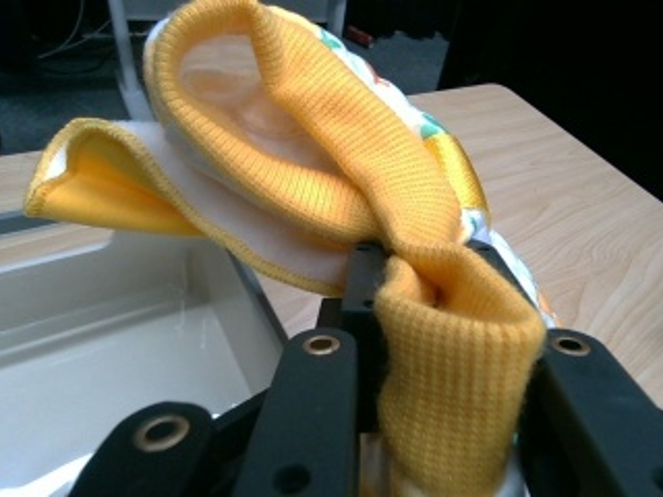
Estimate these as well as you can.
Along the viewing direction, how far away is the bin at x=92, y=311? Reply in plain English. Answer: About 304 millimeters.
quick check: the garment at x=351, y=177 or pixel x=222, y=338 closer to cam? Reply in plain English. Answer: the garment at x=351, y=177
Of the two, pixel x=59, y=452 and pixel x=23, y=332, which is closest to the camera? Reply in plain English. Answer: Pixel x=59, y=452 is nearer the lens.
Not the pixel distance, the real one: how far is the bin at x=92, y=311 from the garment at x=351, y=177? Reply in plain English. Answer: Best guess: 259 millimeters.
